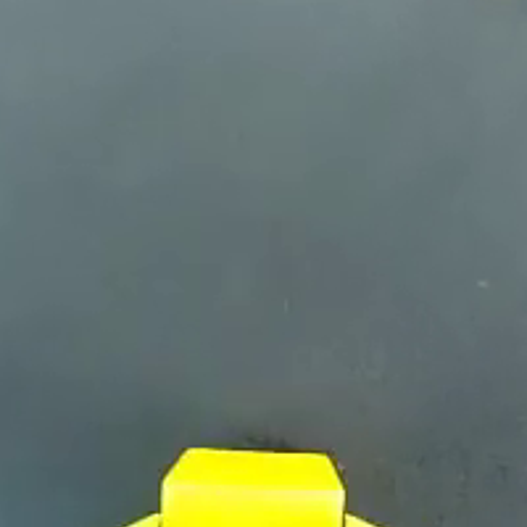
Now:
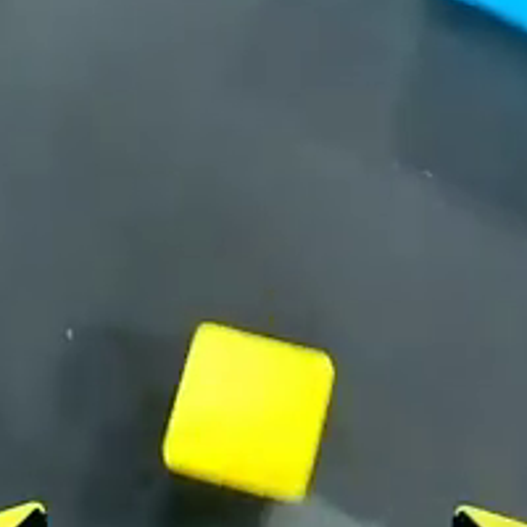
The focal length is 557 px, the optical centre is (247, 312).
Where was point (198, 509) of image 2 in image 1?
out of view
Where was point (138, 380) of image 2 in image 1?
out of view
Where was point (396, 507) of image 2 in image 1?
out of view
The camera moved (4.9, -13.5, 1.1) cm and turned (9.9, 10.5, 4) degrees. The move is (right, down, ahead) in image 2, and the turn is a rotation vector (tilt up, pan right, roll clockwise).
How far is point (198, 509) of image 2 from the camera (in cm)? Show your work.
Match in image 1: out of view, so can't triangulate
Depth ~ 13.7 cm
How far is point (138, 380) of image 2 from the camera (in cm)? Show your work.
Match in image 1: out of view, so can't triangulate
Depth ~ 14.5 cm
